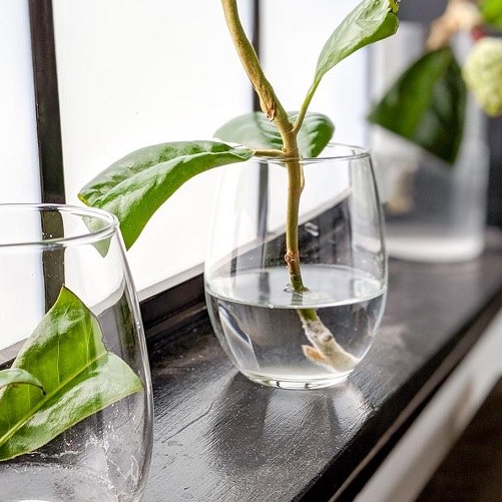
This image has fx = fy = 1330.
Please check if the clear glass vase at pixel (327, 269)'s width goes beyond 190 mm.
Nope
Who's closer to the camera, the plant stem at pixel (294, 168) or the glass rim at pixel (25, 207)?
The glass rim sits closer.
